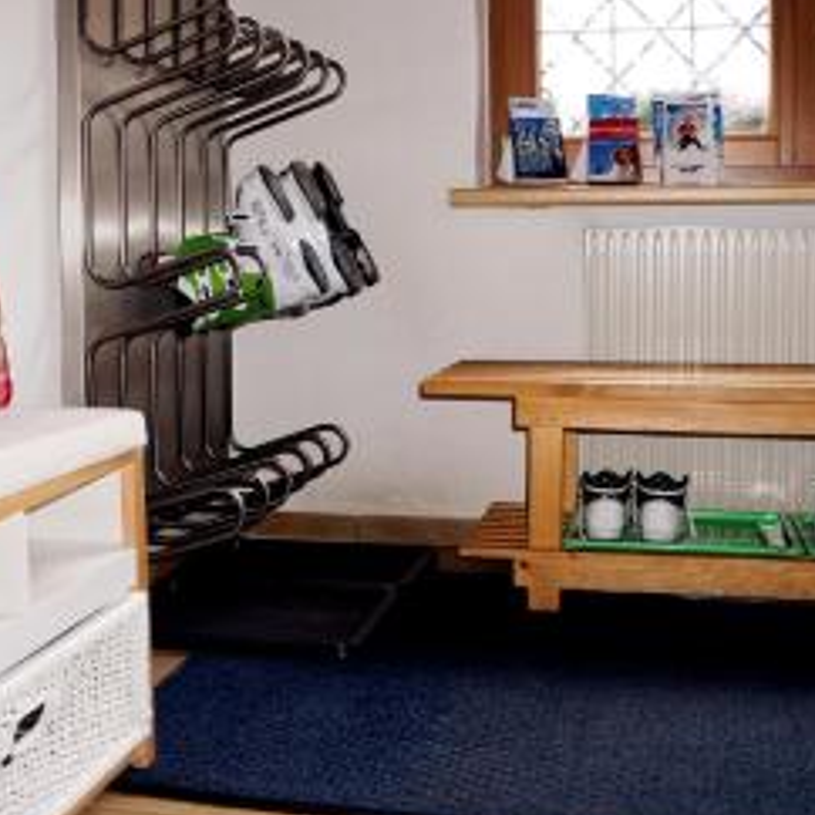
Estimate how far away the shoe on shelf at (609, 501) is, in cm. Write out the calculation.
Endpoints: (605, 468), (605, 541)
True span: about 15.9 cm
Apparent span = 541 - 468 = 73 px
Focal length: about 1430 px
Depth = focal length * true span / apparent span = 1430 * 15.9 / 73 = 311.5 cm
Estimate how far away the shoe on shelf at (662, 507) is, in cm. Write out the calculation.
Endpoints: (662, 471), (662, 543)
True span: about 15.6 cm
Apparent span = 543 - 471 = 72 px
Depth = focal length * true span / apparent span = 1430 * 15.6 / 72 = 309.8 cm
